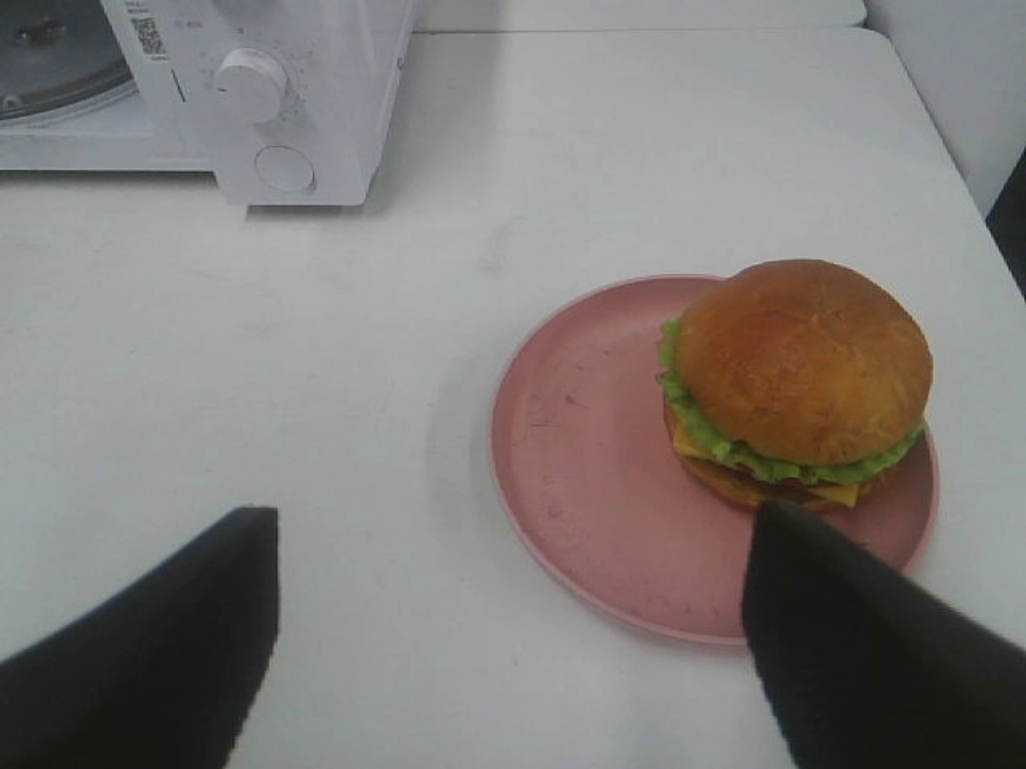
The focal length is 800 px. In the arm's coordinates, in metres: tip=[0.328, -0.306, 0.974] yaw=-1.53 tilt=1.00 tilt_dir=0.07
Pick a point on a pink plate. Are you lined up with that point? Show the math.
Pink plate: at (585, 465)
Going straight down, the gripper lands: below the picture
Gap right in the picture ≈ 0.034 m
Gap up in the picture ≈ 0.146 m
Picture right, in the arm's axes = (cos(yaw), sin(yaw)) = (cos(-1.53), sin(-1.53)) = (0.041, -0.999)
Picture up, in the arm's axes = (-sin(yaw), cos(yaw)) = (0.999, 0.041)
Move = gap right × picture right + gap up × picture up = 0.034 × (0.041, -0.999) + 0.146 × (0.999, 0.041) = (0.147, -0.028) m
Goal = tip + move = (0.328, -0.306) + (0.147, -0.028) = (0.475, -0.334) m
Distance to move = √(0.147² + (-0.028)²) = 0.150 m
Lined up (within 0.02 m)? 0.150 ≥ 0.02, so no
